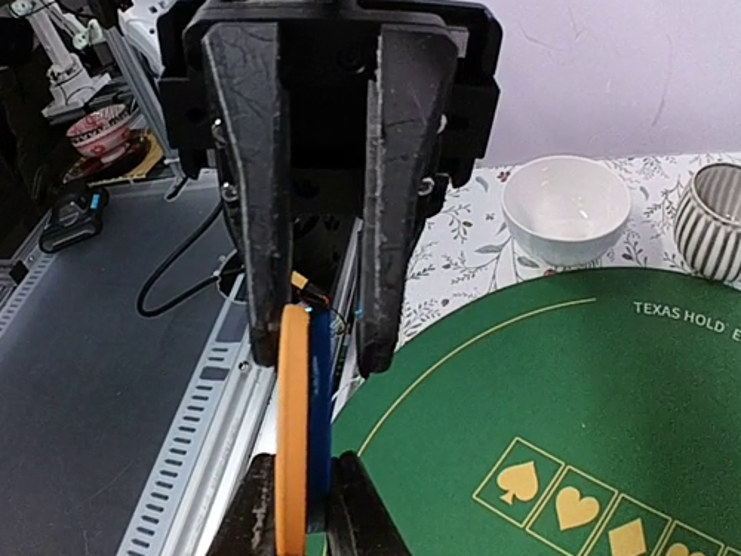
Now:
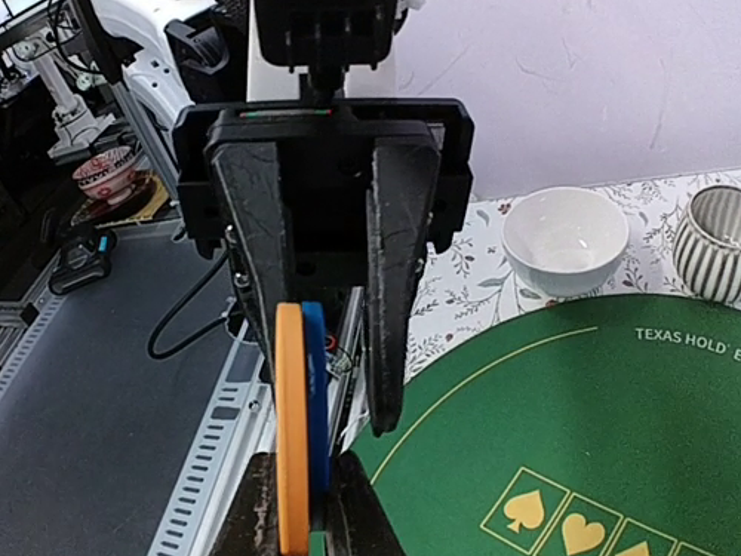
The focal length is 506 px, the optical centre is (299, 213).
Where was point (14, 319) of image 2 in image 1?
[3, 277]
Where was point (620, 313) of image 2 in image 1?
[618, 286]
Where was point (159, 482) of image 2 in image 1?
[145, 442]
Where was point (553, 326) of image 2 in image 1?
[551, 296]
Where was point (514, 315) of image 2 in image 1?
[512, 282]
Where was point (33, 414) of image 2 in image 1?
[20, 373]
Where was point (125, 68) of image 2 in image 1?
[121, 13]
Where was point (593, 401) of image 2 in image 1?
[590, 372]
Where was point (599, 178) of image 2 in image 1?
[600, 152]
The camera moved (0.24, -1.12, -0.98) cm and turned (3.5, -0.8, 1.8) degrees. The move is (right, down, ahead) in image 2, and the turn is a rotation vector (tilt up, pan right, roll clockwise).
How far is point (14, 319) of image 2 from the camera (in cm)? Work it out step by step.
Match in image 1: (3, 277)
Lens distortion: too large to triangulate
Depth: about 69.2 cm
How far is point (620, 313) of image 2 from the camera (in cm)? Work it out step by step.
Match in image 1: (618, 286)
Lens distortion: too large to triangulate
Depth: about 38.1 cm
